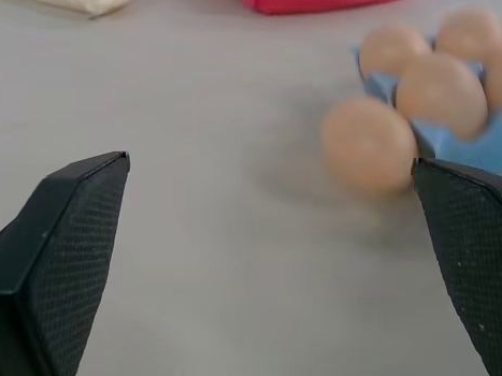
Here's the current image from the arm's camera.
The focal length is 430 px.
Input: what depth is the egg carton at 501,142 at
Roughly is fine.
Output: 18 centimetres.
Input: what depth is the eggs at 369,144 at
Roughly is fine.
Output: 17 centimetres.
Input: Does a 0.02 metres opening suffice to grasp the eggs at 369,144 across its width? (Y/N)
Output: N.
